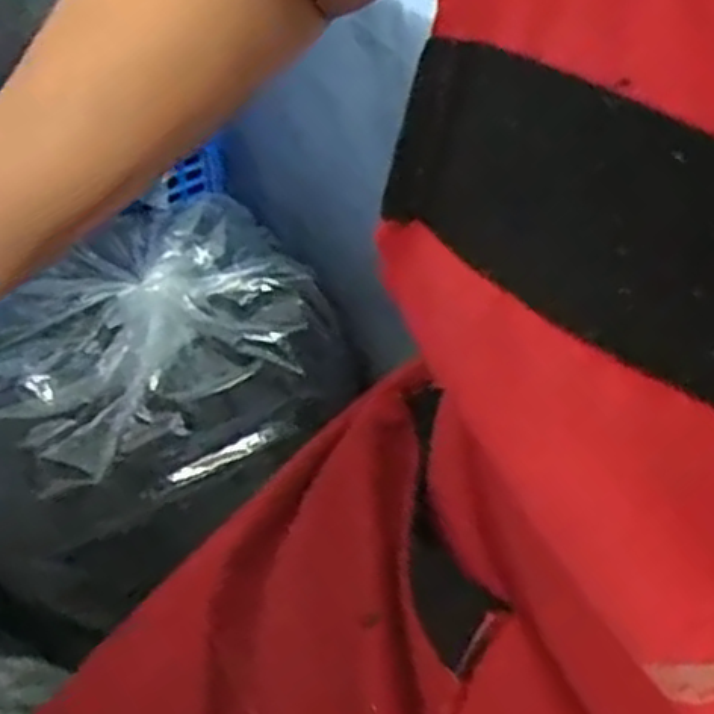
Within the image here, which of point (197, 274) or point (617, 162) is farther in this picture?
point (197, 274)

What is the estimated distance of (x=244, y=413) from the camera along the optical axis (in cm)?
79.4

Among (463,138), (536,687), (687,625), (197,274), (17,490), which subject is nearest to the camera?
(687,625)

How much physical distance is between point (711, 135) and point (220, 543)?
0.265m

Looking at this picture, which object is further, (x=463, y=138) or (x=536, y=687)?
(x=536, y=687)

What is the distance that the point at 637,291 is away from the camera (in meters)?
0.183

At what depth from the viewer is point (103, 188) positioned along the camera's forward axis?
1.057ft

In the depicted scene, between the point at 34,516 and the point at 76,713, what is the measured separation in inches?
15.96

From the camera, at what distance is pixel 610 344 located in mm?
186

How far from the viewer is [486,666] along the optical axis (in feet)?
0.916

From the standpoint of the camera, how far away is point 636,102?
0.180 m

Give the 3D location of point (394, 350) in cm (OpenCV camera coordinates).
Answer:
(4.0, -0.9, 107.4)

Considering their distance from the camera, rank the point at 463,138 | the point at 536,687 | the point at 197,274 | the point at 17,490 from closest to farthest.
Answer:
the point at 463,138, the point at 536,687, the point at 17,490, the point at 197,274

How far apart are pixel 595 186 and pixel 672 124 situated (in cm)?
1.8

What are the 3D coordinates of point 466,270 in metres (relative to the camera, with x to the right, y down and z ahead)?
(0.024, -0.019, 0.213)

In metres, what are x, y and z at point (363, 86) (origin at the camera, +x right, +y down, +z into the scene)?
(0.005, -0.214, 0.752)

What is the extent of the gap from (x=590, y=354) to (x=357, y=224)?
76.9cm

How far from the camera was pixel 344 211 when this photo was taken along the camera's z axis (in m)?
0.936

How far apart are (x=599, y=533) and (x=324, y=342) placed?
648mm

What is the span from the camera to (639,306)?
18.3 centimetres

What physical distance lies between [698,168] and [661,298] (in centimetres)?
2.5

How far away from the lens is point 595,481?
187 millimetres

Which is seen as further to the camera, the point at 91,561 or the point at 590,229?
the point at 91,561
